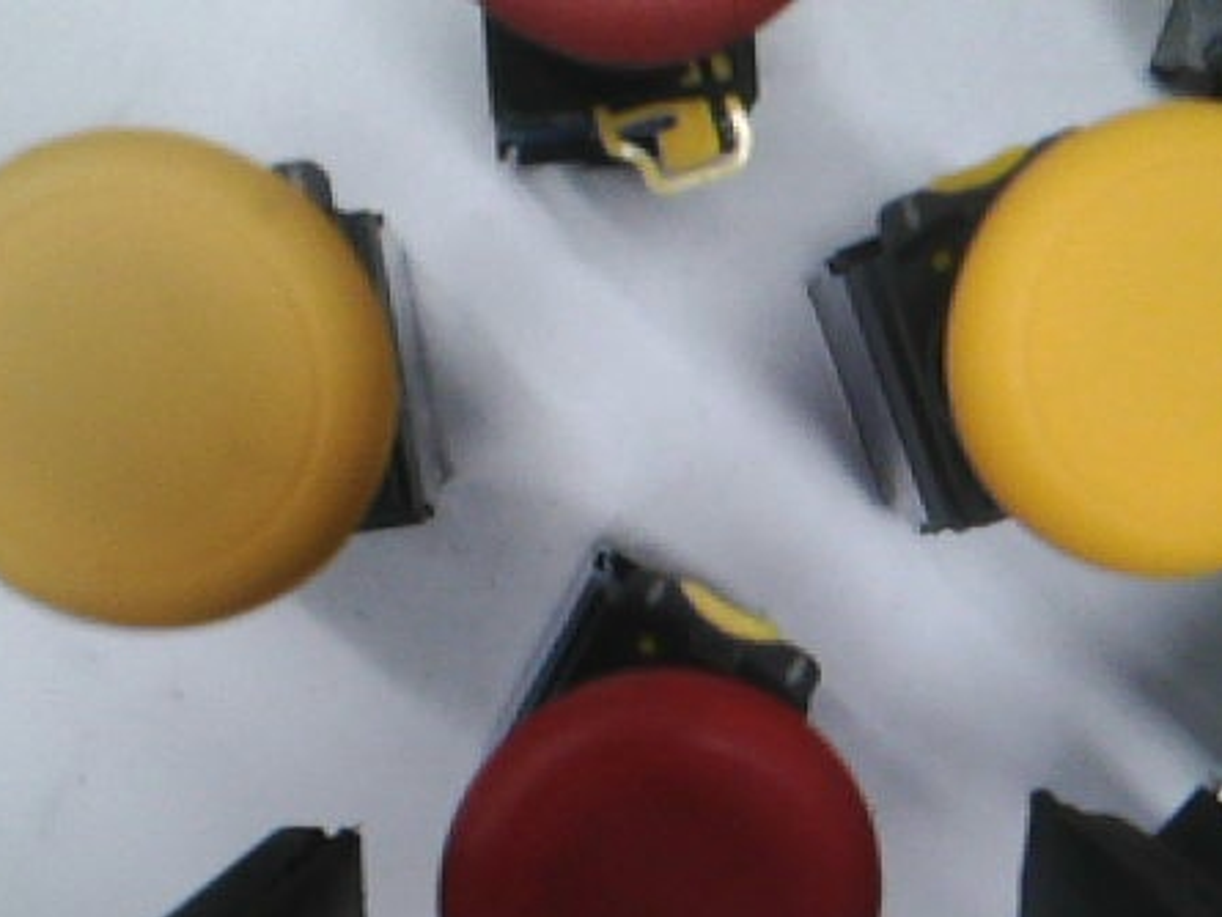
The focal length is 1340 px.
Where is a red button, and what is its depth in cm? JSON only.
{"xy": [663, 885], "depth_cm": 11.4}
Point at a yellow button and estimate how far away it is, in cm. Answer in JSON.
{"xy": [144, 358], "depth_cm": 10.5}
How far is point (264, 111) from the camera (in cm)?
17.4
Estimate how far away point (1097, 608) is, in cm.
19.3
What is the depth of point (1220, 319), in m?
0.111
